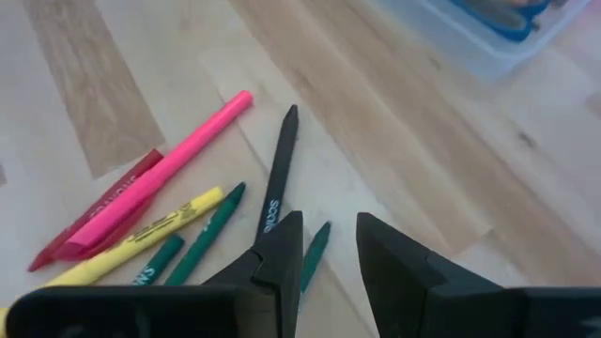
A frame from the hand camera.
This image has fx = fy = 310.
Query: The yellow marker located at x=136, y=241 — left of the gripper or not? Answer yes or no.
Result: yes
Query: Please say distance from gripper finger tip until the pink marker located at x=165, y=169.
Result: about 10.8 centimeters
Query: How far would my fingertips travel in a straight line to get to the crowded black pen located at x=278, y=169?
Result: about 6.9 centimeters
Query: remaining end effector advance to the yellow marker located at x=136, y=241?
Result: about 3.7 centimeters
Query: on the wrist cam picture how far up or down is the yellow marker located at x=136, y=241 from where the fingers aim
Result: down: 3.3 centimeters
